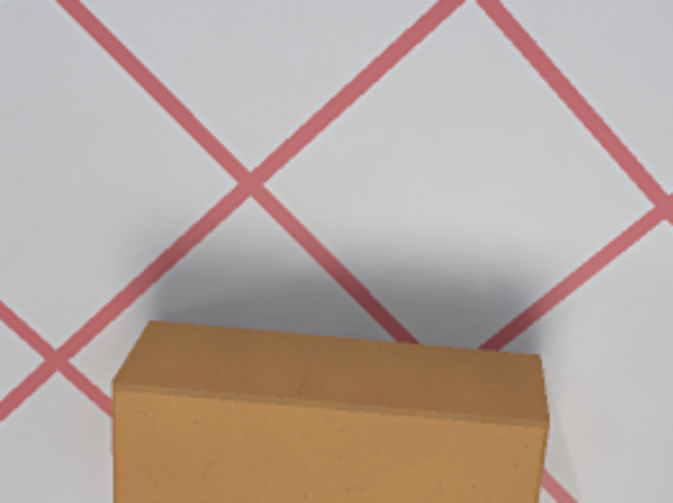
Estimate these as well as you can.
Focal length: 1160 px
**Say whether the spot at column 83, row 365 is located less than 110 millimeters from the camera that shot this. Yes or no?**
No

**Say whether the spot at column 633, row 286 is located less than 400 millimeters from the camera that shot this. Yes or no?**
Yes

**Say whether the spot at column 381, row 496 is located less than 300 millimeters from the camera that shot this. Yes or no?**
Yes

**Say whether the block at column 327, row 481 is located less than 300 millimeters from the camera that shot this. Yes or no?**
Yes

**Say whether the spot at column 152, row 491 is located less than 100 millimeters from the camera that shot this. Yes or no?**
No

